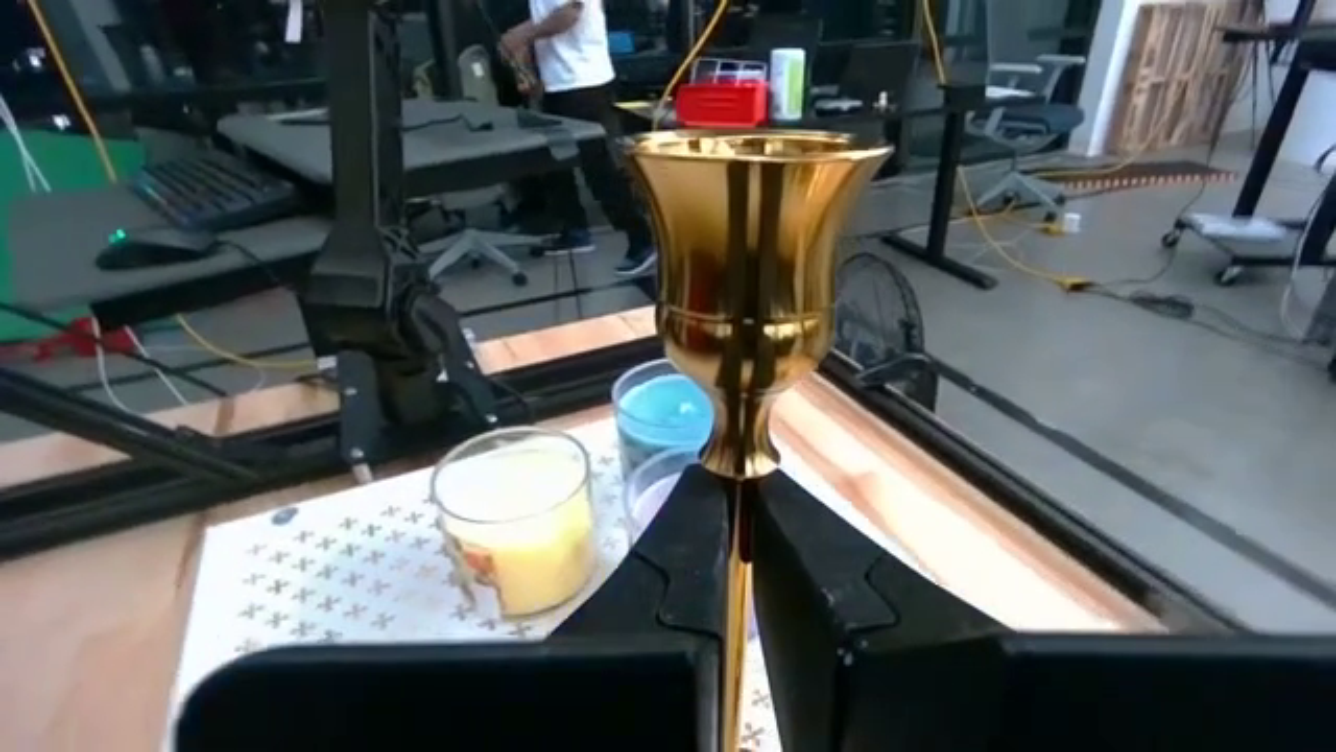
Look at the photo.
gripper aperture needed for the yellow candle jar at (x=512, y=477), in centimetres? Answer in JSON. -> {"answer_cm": 4.7}
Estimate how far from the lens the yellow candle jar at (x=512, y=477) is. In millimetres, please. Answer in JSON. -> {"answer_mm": 227}
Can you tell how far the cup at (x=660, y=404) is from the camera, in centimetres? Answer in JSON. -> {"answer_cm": 26.9}
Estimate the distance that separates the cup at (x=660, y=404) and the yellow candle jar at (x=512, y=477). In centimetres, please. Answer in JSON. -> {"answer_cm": 6.8}
